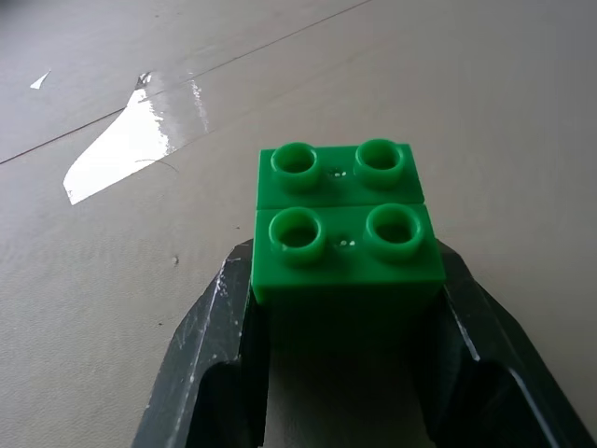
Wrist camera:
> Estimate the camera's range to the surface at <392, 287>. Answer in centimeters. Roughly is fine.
Depth: 6 centimeters.
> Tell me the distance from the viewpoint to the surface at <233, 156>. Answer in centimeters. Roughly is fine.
Roughly 14 centimeters.
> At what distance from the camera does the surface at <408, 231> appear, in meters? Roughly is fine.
Roughly 0.07 meters.
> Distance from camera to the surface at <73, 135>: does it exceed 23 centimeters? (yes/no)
No
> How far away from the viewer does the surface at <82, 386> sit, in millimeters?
90 millimeters, roughly.
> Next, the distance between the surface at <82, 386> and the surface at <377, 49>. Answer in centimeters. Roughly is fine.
That's roughly 18 centimeters.
